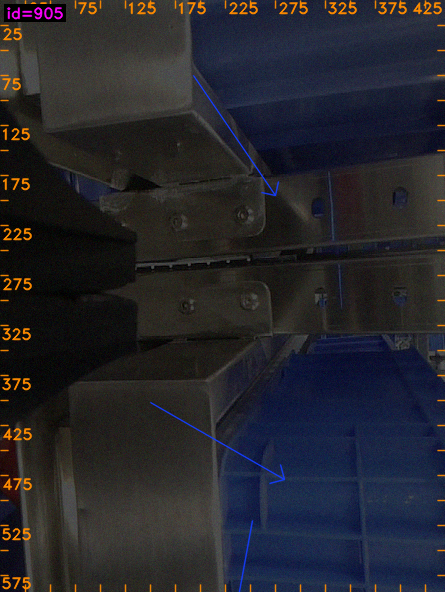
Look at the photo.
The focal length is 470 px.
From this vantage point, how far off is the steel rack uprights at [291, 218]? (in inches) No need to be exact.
12 in
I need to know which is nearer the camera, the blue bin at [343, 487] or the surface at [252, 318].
the blue bin at [343, 487]
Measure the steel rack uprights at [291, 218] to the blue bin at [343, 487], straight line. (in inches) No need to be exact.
7 in
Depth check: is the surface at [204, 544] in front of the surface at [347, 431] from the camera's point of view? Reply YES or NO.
YES
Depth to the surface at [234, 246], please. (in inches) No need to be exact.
13 in
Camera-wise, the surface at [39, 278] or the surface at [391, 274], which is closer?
the surface at [39, 278]
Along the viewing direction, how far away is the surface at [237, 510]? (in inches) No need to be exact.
11 in
